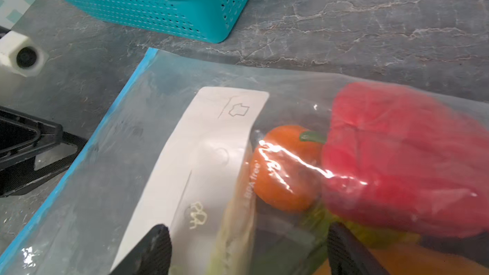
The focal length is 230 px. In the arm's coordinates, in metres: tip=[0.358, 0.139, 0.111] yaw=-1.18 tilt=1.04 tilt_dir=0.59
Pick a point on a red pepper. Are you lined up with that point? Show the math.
Red pepper: at (418, 158)
Spot straight below the gripper: (287, 247)
Error right in the picture ≈ 0.073 m
Error up in the picture ≈ 0.027 m
Picture right, in the arm's axes = (cos(yaw), sin(yaw)) = (cos(-1.18), sin(-1.18)) = (0.381, -0.925)
Picture up, in the arm's axes = (-sin(yaw), cos(yaw)) = (0.925, 0.381)
Move = error right × picture right + error up × picture up = 0.073 × (0.381, -0.925) + 0.027 × (0.925, 0.381) = (0.053, -0.057) m
Goal = tip + move = (0.358, 0.139) + (0.053, -0.057) = (0.411, 0.082) m
Length of the move = √(0.053² + (-0.057)²) = 0.078 m
Lined up (within 0.02 m)? 0.078 ≥ 0.02, so no
